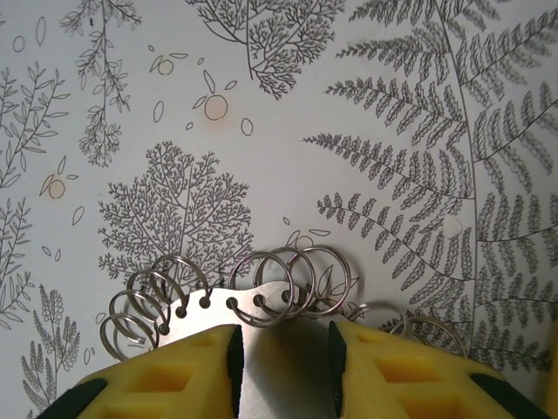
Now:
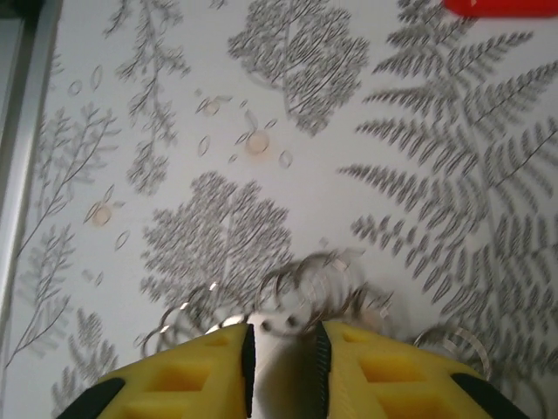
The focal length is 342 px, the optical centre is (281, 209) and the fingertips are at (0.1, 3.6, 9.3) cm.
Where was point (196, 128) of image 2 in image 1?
[150, 91]
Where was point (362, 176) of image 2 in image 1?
[331, 148]
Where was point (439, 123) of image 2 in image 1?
[425, 83]
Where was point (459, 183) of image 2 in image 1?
[441, 156]
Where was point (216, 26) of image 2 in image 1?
out of view
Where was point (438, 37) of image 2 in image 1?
out of view
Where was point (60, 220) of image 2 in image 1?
[15, 193]
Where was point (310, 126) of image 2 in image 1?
[275, 87]
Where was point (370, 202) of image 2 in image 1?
[340, 176]
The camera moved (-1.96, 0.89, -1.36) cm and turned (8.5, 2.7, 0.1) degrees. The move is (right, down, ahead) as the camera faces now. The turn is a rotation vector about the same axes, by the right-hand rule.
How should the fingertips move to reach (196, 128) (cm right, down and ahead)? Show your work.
Same point in image 1: (150, 91)
Lens distortion: small
Corrected for the turn = (150, 91) rotated by (-8.5, -2.7, -0.1) degrees = (137, 144)
Disparity in x = 137 - 196 = -59 px
Pixels from centre = 137 - 281 = -144 px
Depth = (focal length * move right - pixels from centre * move ahead) / disparity = (342 * (-1.96) - (-144) * (-1.36)) / (-59) = (-670.32 - 195.84) / (-59) = -866.16 / (-59) = 14.7 cm
Right of the camera = (x - centre x) * depth / focal length = (196 - 281) * 14.7 / 342 = -3.7 cm
Down from the camera = (y - centre y) * depth / focal length = (128 - 209) * 14.7 / 342 = -3.5 cm
Offset = (right, down, depth) - fingertips = (-3.7, -3.5, 14.7) - (0.1, 3.6, 9.3) = (-3.8, -7.1, 5.4) cm
Is that point where the fingertips would close? no
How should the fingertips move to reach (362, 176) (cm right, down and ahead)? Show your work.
Same point in image 1: (331, 148)
Lens distortion: small
Corrected for the turn = (331, 148) rotated by (-8.5, -2.7, -0.1) degrees = (314, 200)
Disparity in x = 314 - 362 = -48 px
Pixels from centre = 314 - 281 = 33 px
Depth = (focal length * move right - pixels from centre * move ahead) / disparity = (342 * (-1.96) - 33 * (-1.36)) / (-48) = (-670.32 - (-44.88)) / (-48) = -625.44 / (-48) = 13.0 cm
Right of the camera = (x - centre x) * depth / focal length = (362 - 281) * 13.0 / 342 = 3.1 cm
Down from the camera = (y - centre y) * depth / focal length = (176 - 209) * 13.0 / 342 = -1.3 cm
Offset = (right, down, depth) - fingertips = (3.1, -1.3, 13.0) - (0.1, 3.6, 9.3) = (3.0, -4.9, 3.7) cm
Is that point where the fingertips would close? no
